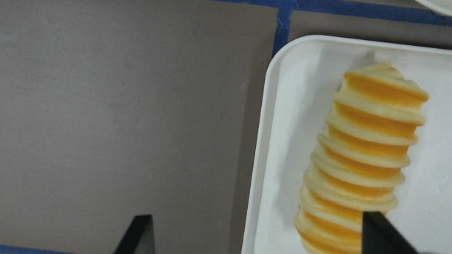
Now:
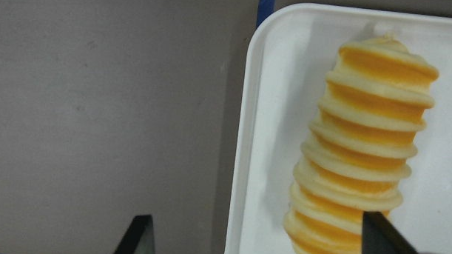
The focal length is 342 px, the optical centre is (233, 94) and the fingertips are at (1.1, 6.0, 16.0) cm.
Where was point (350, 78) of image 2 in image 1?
[354, 99]
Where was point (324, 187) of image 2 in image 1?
[331, 192]
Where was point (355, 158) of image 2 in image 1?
[357, 167]
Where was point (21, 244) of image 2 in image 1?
[57, 241]
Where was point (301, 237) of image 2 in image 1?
[310, 234]
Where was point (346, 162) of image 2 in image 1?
[350, 171]
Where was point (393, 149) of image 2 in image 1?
[389, 160]
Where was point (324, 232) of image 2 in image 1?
[330, 230]
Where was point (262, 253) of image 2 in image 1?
[274, 249]
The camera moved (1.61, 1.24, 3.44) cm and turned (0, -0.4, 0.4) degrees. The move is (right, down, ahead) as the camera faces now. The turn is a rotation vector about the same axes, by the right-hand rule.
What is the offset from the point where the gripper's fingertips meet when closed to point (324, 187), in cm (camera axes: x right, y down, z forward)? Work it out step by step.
In image 1: (331, 192)
Lens distortion: small
Corrected for the turn = (331, 192) rotated by (0, 0.4, -0.4) degrees = (334, 192)
Parallax in x = 334 − 324 = 10 px
Pixels from centre = 334 − 233 = 101 px
Depth = (focal length × move right − pixels from centre × move ahead) / parallax = (342 × 1.61 − 101 × 3.44) / 10 = (550.62 − 347.44) / 10 = 203.18 / 10 = 20.3 cm
Right of the camera = (x − centre x) × depth / focal length = (324 − 233) × 20.3 / 342 = 5.4 cm
Down from the camera = (y − centre y) × depth / focal length = (187 − 94) × 20.3 / 342 = 5.5 cm
From the fingertips = (right, down, depth) − fingertips = (5.4, 5.5, 20.3) − (1.1, 6.0, 16.0) = (4.3, -0.5, 4.3) cm
Would closing now pinch that exact spot? no
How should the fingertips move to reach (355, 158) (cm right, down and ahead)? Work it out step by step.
In image 1: (357, 167)
Lens distortion: small
Corrected for the turn = (357, 167) rotated by (0, 0.4, -0.4) degrees = (360, 166)
Parallax in y = 166 − 158 = 8 px, too small to triangulate
Depth ≈ 19.5 cm
Right of the camera = (x − centre x) × depth / focal length = (355 − 233) × 19.5 / 342 = 7.0 cm
Down from the camera = (y − centre y) × depth / focal length = (158 − 94) × 19.5 / 342 = 3.6 cm
From the fingertips = (right, down, depth) − fingertips = (7.0, 3.6, 19.5) − (1.1, 6.0, 16.0) = (5.9, -2.4, 3.5) cm
Would closing now pinch that exact spot? no
